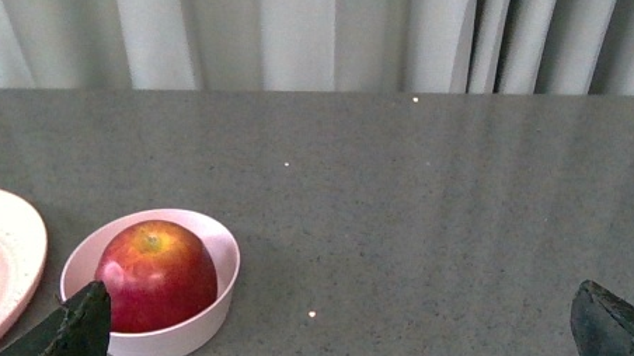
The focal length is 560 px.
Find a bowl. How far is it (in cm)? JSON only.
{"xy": [169, 344], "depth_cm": 35.6}
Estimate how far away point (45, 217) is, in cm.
50.6
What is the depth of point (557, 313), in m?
0.407
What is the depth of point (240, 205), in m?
0.519
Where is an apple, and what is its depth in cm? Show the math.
Position in the image: (156, 269)
Edge pixels: (139, 223), (171, 325)
Span in the image = sqrt((171 - 139)**2 + (325 - 223)**2) = 107 px
Actual span ~ 7.0 cm
Depth = focal length * actual span / span in the image = 560 * 7.0 / 107 = 36.6 cm
